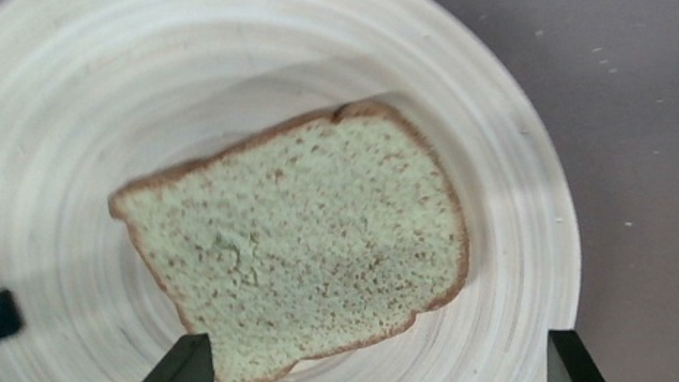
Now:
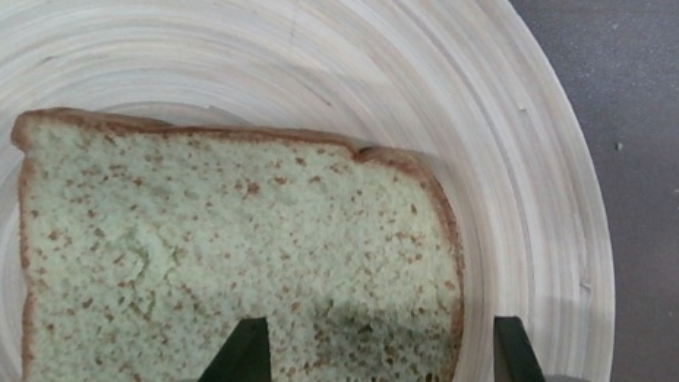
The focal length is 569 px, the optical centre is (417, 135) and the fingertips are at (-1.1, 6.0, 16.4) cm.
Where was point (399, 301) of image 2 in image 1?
[407, 199]
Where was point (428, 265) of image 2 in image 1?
[414, 168]
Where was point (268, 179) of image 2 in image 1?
[285, 162]
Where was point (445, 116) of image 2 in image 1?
[378, 64]
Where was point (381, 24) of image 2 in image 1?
[305, 23]
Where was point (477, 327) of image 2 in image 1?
[470, 194]
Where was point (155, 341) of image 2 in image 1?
[269, 296]
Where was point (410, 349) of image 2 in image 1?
[430, 225]
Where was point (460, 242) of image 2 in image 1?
[428, 142]
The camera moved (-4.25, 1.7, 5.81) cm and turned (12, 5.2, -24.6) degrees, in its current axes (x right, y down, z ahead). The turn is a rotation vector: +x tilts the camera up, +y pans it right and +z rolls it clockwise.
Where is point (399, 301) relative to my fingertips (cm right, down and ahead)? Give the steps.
In image 1: (407, 199)
Lens distortion: small
Corrected for the turn = (407, 199) rotated by (-12, -5.2, 24.6) degrees = (302, 300)
Disparity in x = 302 − 399 = -97 px
Pixels from centre = 302 − 417 = -115 px
Depth = (focal length × move right − pixels from centre × move ahead) ÷ disparity = (569 × (-4.25) − (-115) × 5.81) ÷ (-97) = (-2418.25 − (-668.15)) ÷ (-97) = -1750.1 ÷ (-97) = 18.0 cm
Right of the camera = (x − centre x) × depth ÷ focal length = (399 − 417) × 18.0 ÷ 569 = -0.6 cm
Down from the camera = (y − centre y) × depth ÷ focal length = (301 − 135) × 18.0 ÷ 569 = 5.3 cm
Offset = (right, down, depth) − fingertips = (-0.6, 5.3, 18.0) − (-1.1, 6.0, 16.4) = (0.5, -0.7, 1.6) cm
Between the fingers? no
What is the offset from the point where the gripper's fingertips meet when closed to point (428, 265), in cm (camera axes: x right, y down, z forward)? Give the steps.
In image 1: (414, 168)
Lens distortion: small
Corrected for the turn = (414, 168) rotated by (-12, -5.2, 24.6) degrees = (323, 272)
Disparity in x = 323 − 428 = -105 px
Pixels from centre = 323 − 417 = -94 px
Depth = (focal length × move right − pixels from centre × move ahead) ÷ disparity = (569 × (-4.25) − (-94) × 5.81) ÷ (-105) = (-2418.25 − (-546.14)) ÷ (-105) = -1872.11 ÷ (-105) = 17.8 cm
Right of the camera = (x − centre x) × depth ÷ focal length = (428 − 417) × 17.8 ÷ 569 = 0.3 cm
Down from the camera = (y − centre y) × depth ÷ focal length = (265 − 135) × 17.8 ÷ 569 = 4.1 cm
Offset = (right, down, depth) − fingertips = (0.3, 4.1, 17.8) − (-1.1, 6.0, 16.4) = (1.4, -1.9, 1.4) cm
Between the fingers? no
